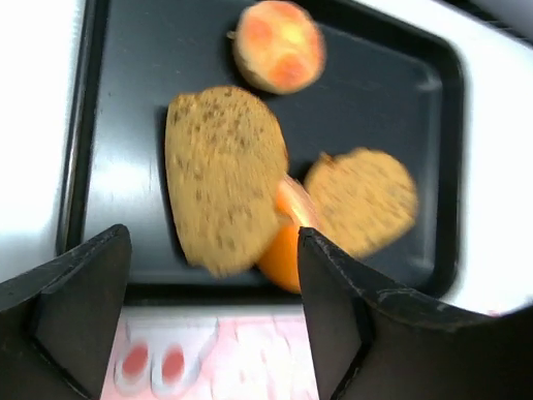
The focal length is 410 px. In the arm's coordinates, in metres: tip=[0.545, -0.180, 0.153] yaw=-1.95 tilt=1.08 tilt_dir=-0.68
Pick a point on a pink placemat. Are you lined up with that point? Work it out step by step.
Pink placemat: at (185, 374)
Where the gripper would land if it went straight down: (126, 237)
Error right in the picture ≈ 0.042 m
Error up in the picture ≈ -0.091 m
Picture right, in the arm's axes = (cos(yaw), sin(yaw)) = (cos(-1.95), sin(-1.95)) = (-0.370, -0.929)
Picture up, in the arm's axes = (-sin(yaw), cos(yaw)) = (0.929, -0.370)
Move = error right * picture right + error up * picture up = 0.042 * (-0.370, -0.929) + (-0.091) * (0.929, -0.370) = (-0.100, -0.005) m
Target = tip + move = (0.545, -0.180) + (-0.100, -0.005) = (0.445, -0.185) m
Length of the move = sqrt((-0.100)^2 + (-0.005)^2) = 0.100 m
Lined up (within 0.02 m)? 0.100 >= 0.02, so no
